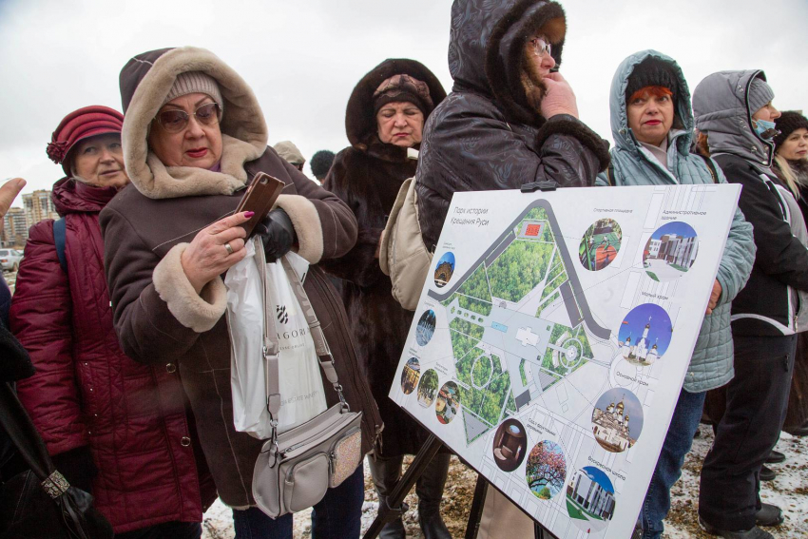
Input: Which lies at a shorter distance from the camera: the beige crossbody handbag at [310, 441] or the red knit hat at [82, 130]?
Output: the beige crossbody handbag
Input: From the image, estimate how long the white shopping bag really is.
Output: around 0.46 m
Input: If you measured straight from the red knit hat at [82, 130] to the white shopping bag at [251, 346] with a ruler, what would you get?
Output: around 0.89 m
